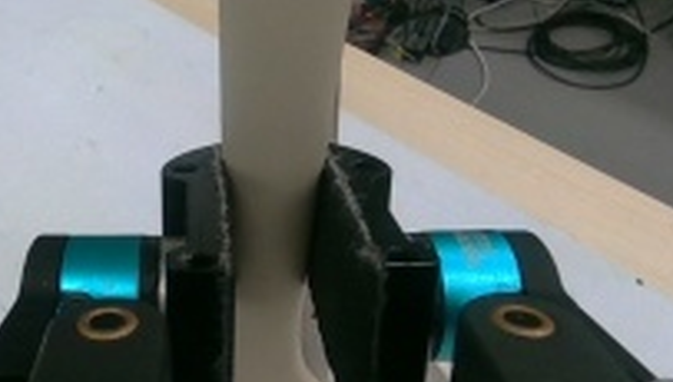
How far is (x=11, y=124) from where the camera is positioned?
437mm

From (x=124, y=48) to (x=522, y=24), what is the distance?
1.29 m

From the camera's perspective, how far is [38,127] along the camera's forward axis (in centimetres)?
43.7

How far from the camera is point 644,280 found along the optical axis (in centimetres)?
37.6

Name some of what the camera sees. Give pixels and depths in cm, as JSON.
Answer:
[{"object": "flat handle", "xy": [290, 18], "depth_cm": 8.9}]

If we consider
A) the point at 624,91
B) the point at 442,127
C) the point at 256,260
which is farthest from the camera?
the point at 624,91

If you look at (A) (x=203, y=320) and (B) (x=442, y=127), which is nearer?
(A) (x=203, y=320)

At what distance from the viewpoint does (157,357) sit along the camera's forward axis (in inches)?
2.44

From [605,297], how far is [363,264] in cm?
30.8

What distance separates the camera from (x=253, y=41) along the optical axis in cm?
9.1

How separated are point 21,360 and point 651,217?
0.39m

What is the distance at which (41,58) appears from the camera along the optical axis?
48.7 cm

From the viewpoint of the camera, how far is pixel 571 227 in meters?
0.40

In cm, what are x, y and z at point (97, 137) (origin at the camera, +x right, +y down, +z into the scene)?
(-14.9, -3.3, 43.1)

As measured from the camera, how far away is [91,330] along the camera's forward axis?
6.5 cm

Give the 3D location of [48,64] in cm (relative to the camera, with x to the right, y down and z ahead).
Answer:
(-20.4, -9.0, 48.3)

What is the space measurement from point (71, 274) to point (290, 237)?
0.128 ft

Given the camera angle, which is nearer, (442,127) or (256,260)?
(256,260)
